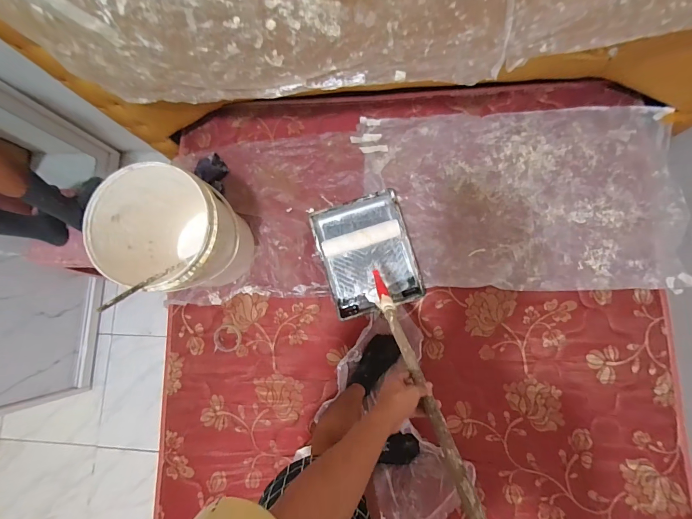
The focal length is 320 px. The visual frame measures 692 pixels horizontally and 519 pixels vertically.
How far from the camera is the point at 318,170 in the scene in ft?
3.567

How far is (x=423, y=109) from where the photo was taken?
1073 mm

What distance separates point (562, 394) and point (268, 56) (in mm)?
1136

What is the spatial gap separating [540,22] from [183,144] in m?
1.082

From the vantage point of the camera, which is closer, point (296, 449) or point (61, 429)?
point (296, 449)

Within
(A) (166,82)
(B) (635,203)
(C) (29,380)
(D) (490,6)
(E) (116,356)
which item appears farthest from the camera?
(E) (116,356)

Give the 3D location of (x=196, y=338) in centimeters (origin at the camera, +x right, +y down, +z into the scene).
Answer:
(-48.7, 25.8, 105.5)

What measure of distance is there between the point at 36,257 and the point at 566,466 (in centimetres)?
176.7

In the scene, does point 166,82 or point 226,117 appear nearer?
point 166,82

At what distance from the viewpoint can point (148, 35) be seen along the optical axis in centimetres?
56.2

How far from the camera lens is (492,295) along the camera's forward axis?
3.250 ft

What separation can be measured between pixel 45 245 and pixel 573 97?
5.898ft

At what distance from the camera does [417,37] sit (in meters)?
0.650

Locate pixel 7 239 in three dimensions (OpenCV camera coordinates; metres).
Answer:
(-1.210, -0.071, 1.155)

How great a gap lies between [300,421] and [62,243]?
3.318 ft

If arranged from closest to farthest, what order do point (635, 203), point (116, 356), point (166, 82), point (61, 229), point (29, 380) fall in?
point (166, 82) → point (635, 203) → point (61, 229) → point (29, 380) → point (116, 356)

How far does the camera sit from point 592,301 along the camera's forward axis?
3.085 feet

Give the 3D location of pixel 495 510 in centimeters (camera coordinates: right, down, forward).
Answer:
(41.8, 70.0, 90.1)

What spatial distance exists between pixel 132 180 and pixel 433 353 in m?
0.976

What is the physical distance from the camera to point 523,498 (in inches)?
35.38

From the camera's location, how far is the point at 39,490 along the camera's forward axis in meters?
1.335

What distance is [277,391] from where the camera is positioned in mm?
1028

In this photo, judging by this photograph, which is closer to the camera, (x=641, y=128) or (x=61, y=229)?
(x=641, y=128)
